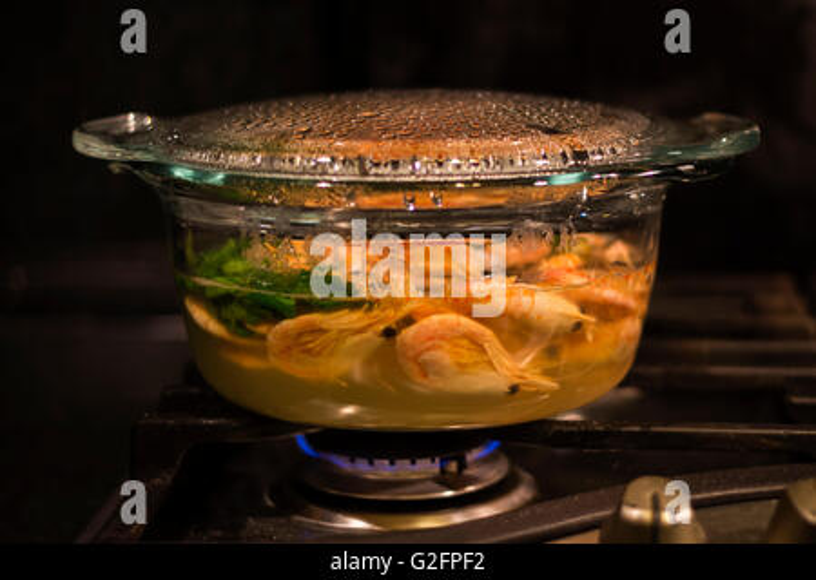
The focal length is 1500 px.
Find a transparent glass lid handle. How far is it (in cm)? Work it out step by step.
Location: (118, 138)
Opposite edges: (73, 140), (156, 136)
Apparent size = sqrt((156 - 73)^2 + (140 - 136)^2) = 83 px
Real size ≈ 3.5 cm
Distance = focal length * real size / apparent size = 1500 * 3.5 / 83 = 63.3 cm
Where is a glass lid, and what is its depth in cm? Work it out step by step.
Location: (417, 140)
Opposite edges: (75, 140), (755, 140)
Apparent size = 755 - 75 = 680 px
Real size ≈ 27.7 cm
Distance = focal length * real size / apparent size = 1500 * 27.7 / 680 = 61.1 cm
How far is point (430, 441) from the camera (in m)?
0.649
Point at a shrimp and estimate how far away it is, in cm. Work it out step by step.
Location: (461, 357)
Opposite edges: (398, 339), (557, 386)
Apparent size = sqrt((557 - 398)^2 + (386 - 339)^2) = 166 px
Real size ≈ 6.6 cm
Distance = focal length * real size / apparent size = 1500 * 6.6 / 166 = 59.6 cm
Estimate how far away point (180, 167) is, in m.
0.604
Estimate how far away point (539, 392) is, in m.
0.615
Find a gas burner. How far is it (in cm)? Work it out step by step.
Location: (407, 481)
Opposite edges: (300, 479), (534, 483)
Apparent size = sqrt((534 - 300)^2 + (483 - 479)^2) = 234 px
Real size ≈ 10.1 cm
Distance = focal length * real size / apparent size = 1500 * 10.1 / 234 = 64.7 cm
